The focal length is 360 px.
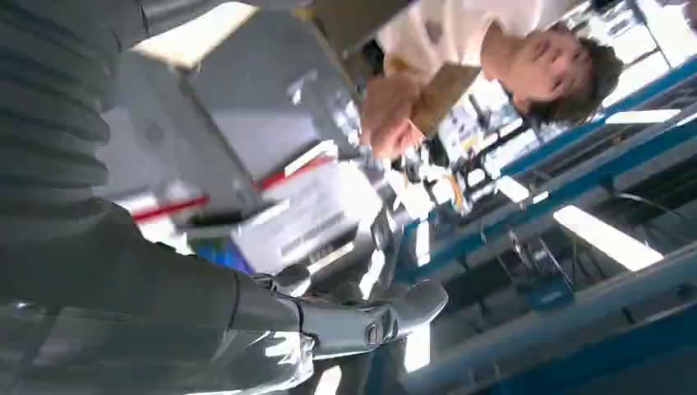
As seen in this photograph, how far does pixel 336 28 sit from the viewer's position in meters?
0.346

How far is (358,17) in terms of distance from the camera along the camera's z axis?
33.9cm
